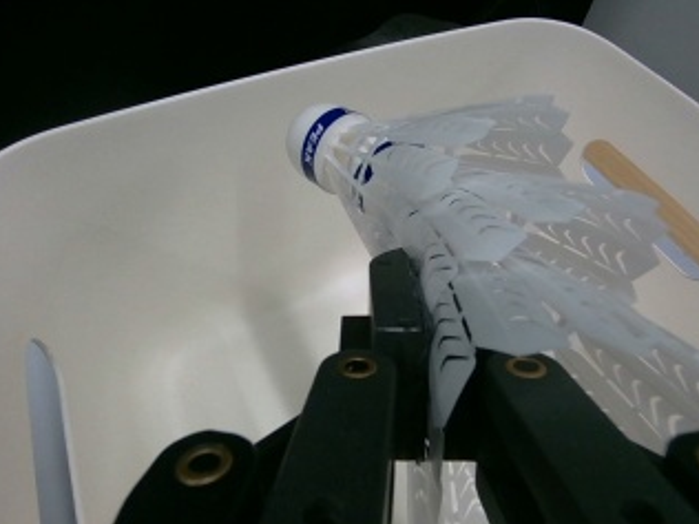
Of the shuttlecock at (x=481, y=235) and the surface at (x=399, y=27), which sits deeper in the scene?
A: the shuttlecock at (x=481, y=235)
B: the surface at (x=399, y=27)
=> B
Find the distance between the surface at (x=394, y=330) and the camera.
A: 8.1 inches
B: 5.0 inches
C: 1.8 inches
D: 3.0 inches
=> D
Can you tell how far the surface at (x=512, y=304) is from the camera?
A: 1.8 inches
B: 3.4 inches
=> B
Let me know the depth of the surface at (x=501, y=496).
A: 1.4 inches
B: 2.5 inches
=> B
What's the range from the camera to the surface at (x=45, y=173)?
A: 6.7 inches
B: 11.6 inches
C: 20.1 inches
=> A
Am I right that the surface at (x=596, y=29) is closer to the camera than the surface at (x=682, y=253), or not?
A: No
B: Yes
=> A
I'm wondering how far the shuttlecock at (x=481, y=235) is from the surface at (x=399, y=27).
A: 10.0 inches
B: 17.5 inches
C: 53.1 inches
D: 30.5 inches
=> C
